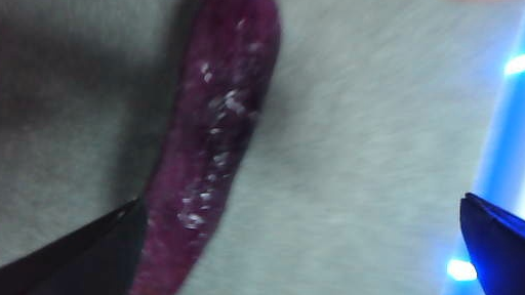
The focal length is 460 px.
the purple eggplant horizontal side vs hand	Left.
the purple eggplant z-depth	17.6 cm.
